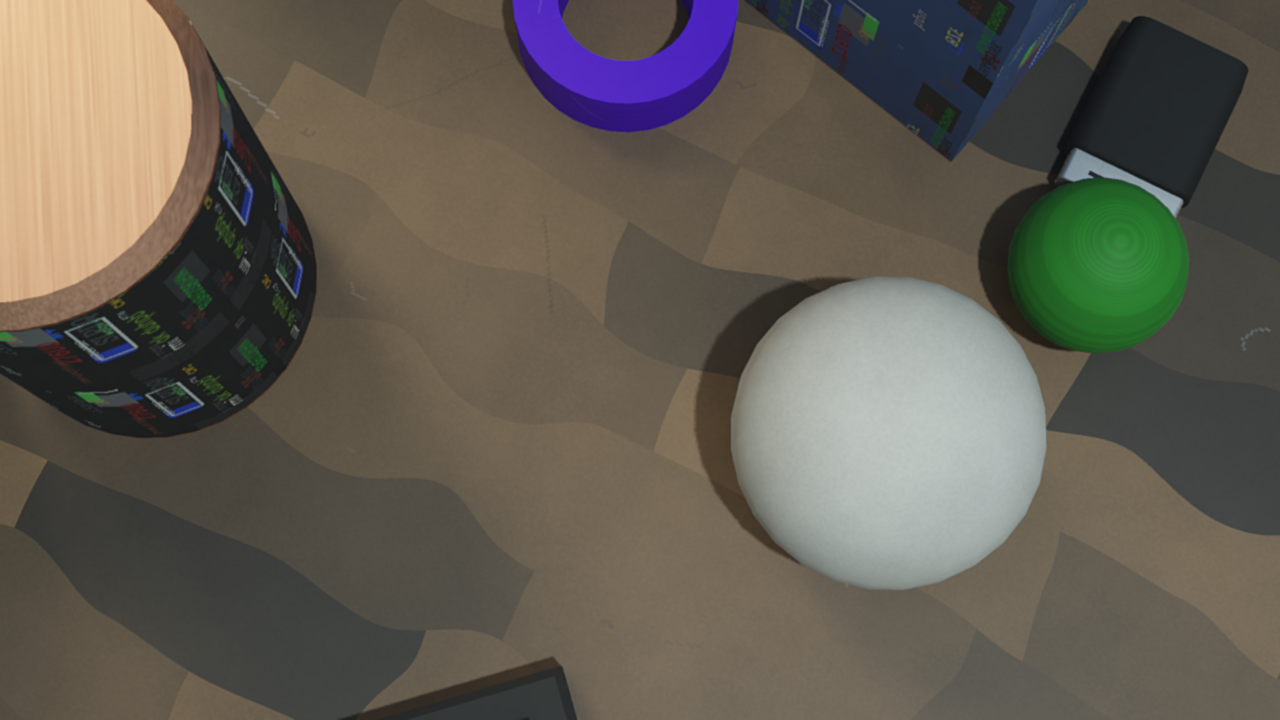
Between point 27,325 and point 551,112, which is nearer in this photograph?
point 27,325

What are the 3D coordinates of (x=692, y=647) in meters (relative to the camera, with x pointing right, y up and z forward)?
(0.012, -0.065, 0.400)

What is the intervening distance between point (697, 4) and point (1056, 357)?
0.388 feet

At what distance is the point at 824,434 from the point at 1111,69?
0.135 metres

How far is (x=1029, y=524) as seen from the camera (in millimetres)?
407

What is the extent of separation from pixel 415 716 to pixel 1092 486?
0.534ft

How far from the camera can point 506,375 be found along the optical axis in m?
0.414

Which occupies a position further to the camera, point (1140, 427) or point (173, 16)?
point (1140, 427)

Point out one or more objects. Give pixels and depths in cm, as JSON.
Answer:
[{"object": "ball", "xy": [888, 433], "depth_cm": 34.4}]

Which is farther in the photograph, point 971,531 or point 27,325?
point 971,531

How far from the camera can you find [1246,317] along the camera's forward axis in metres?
0.418

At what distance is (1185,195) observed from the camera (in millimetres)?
414

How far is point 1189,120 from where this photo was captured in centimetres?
41.8

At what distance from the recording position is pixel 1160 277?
0.383 metres

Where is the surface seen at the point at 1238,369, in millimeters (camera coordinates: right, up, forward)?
(141, -2, 416)

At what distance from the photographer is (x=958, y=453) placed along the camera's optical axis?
13.61 inches

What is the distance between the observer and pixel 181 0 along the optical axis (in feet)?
1.426
